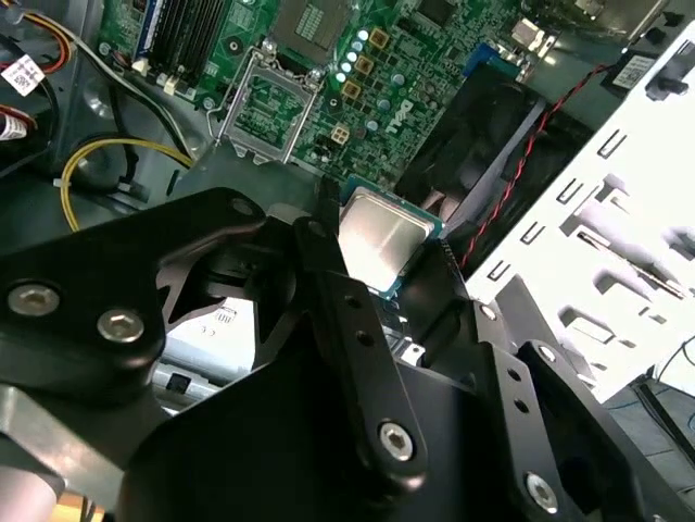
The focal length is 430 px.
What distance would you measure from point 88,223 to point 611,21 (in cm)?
36.5

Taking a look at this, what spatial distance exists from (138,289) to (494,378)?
0.071 m

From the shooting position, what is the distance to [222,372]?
0.245 m

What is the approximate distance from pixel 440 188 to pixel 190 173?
0.142m

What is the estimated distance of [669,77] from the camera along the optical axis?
14.7cm

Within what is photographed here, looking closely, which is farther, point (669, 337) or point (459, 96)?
point (669, 337)

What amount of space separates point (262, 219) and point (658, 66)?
0.481ft

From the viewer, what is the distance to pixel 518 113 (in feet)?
0.601

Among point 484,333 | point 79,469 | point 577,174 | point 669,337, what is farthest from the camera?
point 669,337

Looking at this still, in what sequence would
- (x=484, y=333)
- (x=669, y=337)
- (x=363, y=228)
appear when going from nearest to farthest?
(x=484, y=333), (x=363, y=228), (x=669, y=337)

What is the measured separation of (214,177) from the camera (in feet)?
0.849

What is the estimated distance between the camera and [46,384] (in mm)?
61

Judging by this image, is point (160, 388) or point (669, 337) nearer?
point (160, 388)

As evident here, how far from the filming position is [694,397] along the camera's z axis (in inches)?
62.62

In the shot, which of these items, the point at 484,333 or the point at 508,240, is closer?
the point at 484,333

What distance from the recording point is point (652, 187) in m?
0.353

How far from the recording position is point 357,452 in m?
0.060

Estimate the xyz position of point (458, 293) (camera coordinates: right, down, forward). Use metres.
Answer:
(0.032, 0.010, 0.124)

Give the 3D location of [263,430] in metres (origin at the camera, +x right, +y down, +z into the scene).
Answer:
(-0.012, 0.026, 0.064)

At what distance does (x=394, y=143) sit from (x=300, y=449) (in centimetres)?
28.3

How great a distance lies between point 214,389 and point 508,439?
0.649 feet

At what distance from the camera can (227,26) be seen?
276 mm

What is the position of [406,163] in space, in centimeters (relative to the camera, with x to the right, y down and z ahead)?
(4.6, -7.2, 32.7)
